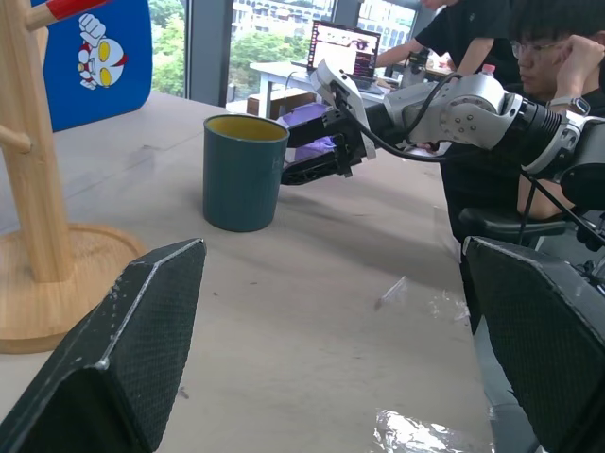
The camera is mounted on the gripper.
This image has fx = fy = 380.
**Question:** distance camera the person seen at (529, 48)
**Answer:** 81.4 cm

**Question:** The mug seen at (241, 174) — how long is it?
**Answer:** 10.9 cm

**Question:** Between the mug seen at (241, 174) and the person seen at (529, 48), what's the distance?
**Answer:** 82.5 cm

